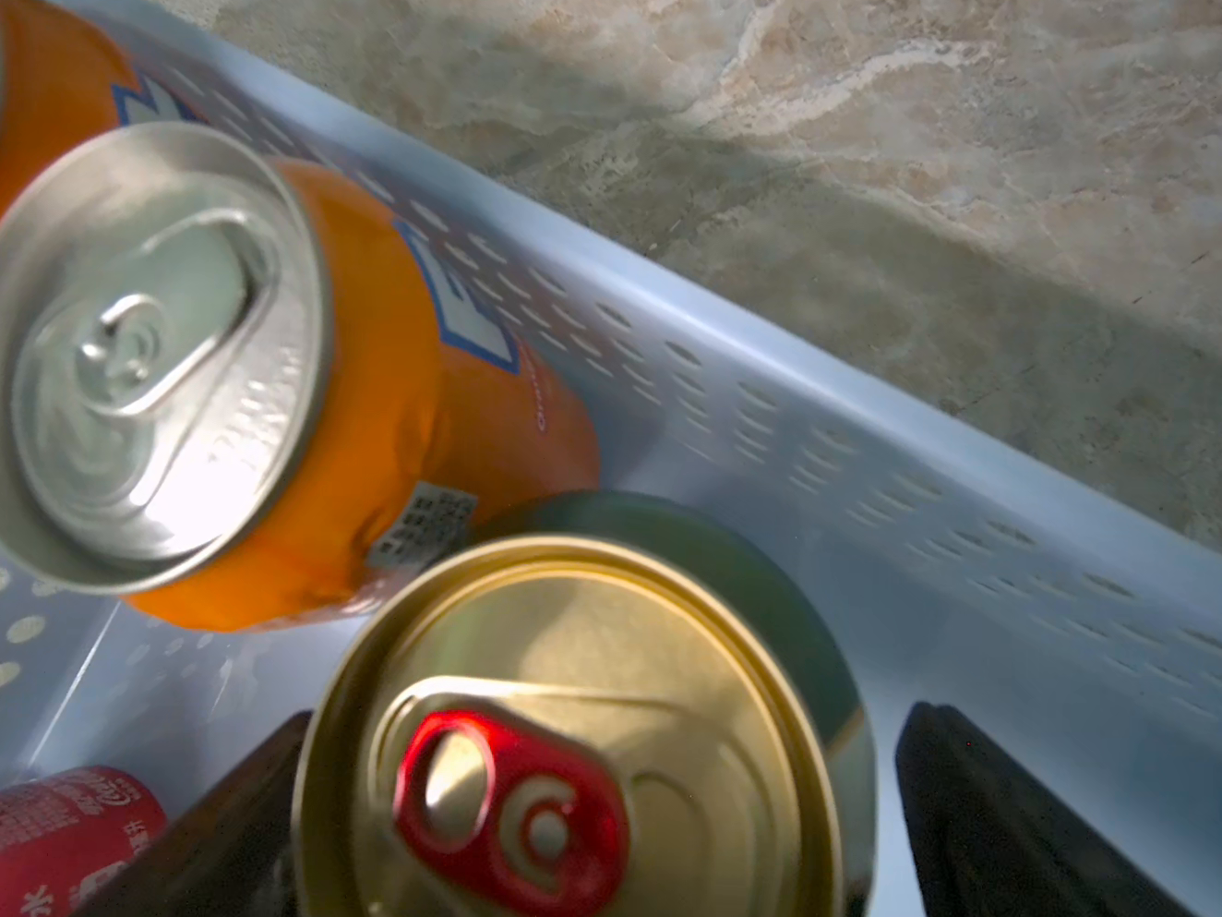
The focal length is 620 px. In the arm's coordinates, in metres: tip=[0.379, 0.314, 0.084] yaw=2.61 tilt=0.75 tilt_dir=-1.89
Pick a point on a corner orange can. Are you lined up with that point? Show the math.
Corner orange can: pixel (250, 409)
Going straight down, the gripper lands at: (663, 768)
Offset right in the image ≈ -0.038 m
Offset up in the image ≈ 0.052 m
Image right, in the arm's axes = (cos(yaw), sin(yaw)) = (cos(2.61), sin(2.61)) = (-0.862, 0.507)
Image up, in the arm's axes = (-sin(yaw), cos(yaw)) = (-0.507, -0.862)
Move = offset right * image right + offset up * image up = -0.038 * (-0.862, 0.507) + 0.052 * (-0.507, -0.862) = (0.006, -0.064) m
Goal = tip + move = (0.379, 0.314) + (0.006, -0.064) = (0.385, 0.250) m
Length of the move = sqrt(0.006^2 + (-0.064)^2) = 0.064 m
Lined up (within 0.02 m)? 0.064 >= 0.02, so no
